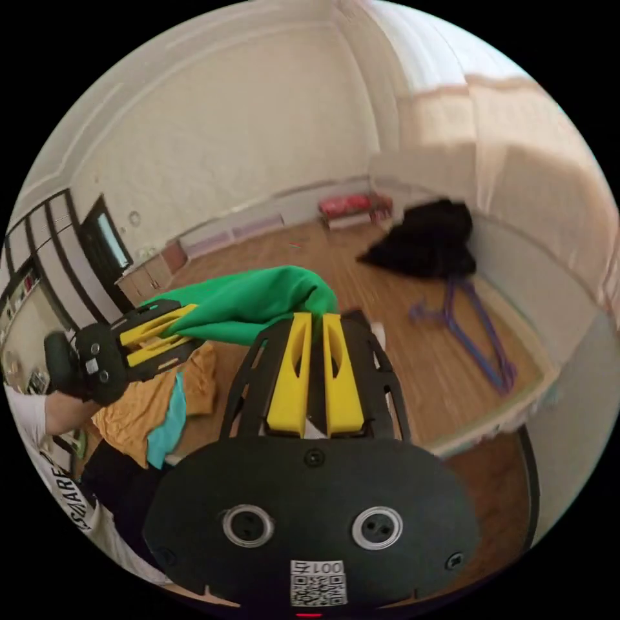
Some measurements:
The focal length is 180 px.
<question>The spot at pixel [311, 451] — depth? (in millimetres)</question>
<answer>46</answer>
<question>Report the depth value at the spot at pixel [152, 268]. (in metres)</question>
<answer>1.554</answer>
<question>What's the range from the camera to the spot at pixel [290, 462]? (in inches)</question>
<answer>1.7</answer>
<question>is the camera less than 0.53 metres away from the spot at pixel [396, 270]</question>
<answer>No</answer>
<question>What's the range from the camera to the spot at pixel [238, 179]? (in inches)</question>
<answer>56.9</answer>
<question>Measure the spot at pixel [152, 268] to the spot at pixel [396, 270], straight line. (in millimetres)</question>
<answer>2373</answer>
